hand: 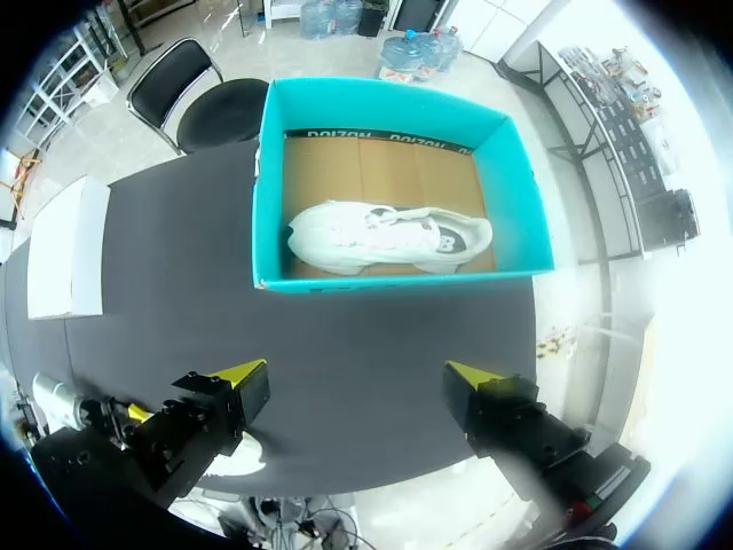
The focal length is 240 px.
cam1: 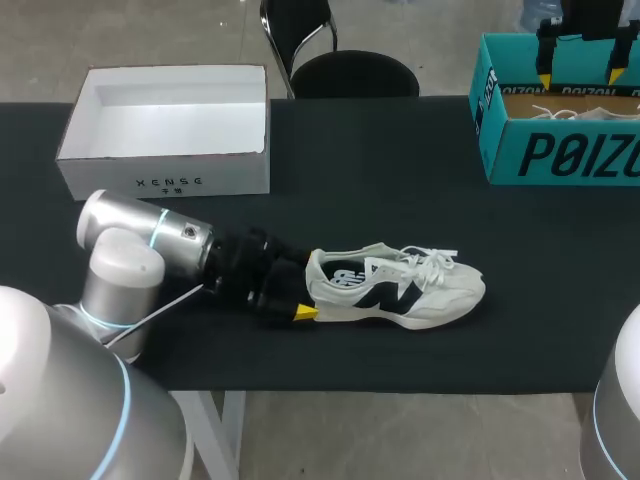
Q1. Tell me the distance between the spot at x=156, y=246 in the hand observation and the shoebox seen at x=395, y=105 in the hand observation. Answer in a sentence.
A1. The vector from the spot at x=156, y=246 in the hand observation to the shoebox seen at x=395, y=105 in the hand observation has a length of 48.5 cm.

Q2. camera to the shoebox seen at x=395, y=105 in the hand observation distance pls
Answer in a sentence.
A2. The estimated depth of the shoebox seen at x=395, y=105 in the hand observation from the camera is 31.0 cm.

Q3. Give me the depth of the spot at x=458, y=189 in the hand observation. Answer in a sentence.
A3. Judging by eye, the spot at x=458, y=189 in the hand observation is 42.5 cm from the camera.

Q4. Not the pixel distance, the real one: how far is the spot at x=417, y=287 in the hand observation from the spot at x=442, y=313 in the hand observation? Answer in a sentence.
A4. The Euclidean distance from the spot at x=417, y=287 in the hand observation to the spot at x=442, y=313 in the hand observation measures 6.8 cm.

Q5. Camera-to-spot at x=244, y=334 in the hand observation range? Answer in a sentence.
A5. The distance between the lens and the spot at x=244, y=334 in the hand observation is 34.9 cm.

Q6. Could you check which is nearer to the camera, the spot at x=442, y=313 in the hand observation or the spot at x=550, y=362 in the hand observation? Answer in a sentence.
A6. Between the spot at x=442, y=313 in the hand observation and the spot at x=550, y=362 in the hand observation, the lens is nearest to the spot at x=442, y=313 in the hand observation.

